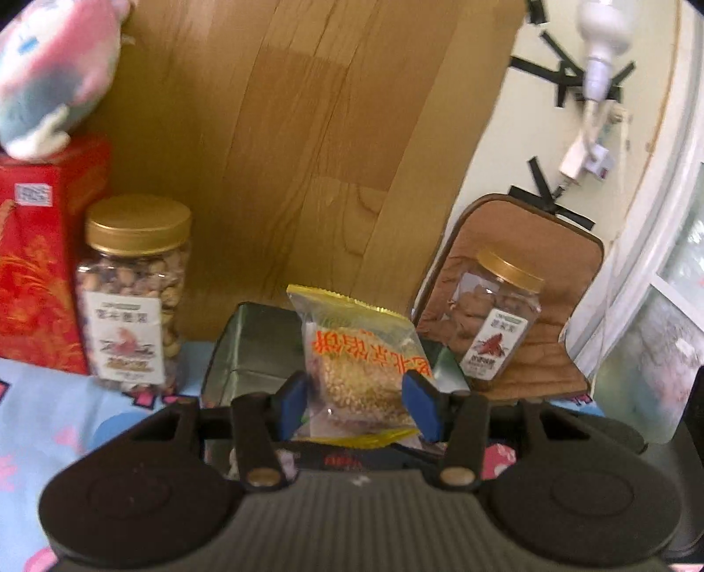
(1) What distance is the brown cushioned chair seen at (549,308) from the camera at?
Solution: 0.527 m
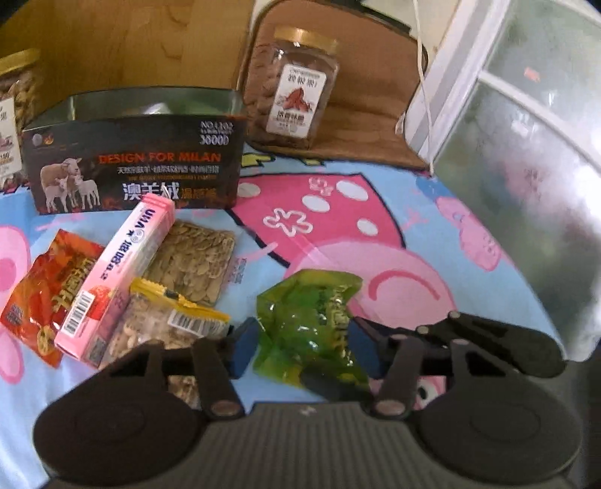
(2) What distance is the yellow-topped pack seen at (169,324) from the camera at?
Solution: 0.131 m
